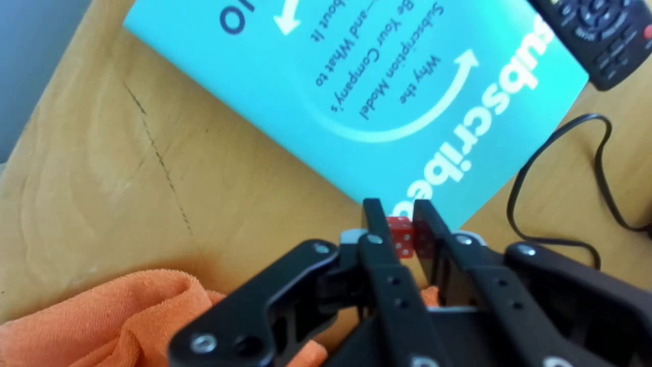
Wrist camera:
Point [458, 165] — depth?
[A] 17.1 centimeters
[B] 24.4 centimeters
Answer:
B
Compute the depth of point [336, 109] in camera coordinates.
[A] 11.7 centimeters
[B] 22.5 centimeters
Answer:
B
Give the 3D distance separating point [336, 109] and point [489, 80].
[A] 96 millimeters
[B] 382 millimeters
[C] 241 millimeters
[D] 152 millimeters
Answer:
A
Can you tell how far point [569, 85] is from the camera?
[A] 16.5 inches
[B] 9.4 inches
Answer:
B
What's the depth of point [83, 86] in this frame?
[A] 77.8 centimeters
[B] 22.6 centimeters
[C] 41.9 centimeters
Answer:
B
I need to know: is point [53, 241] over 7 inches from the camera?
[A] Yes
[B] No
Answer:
A
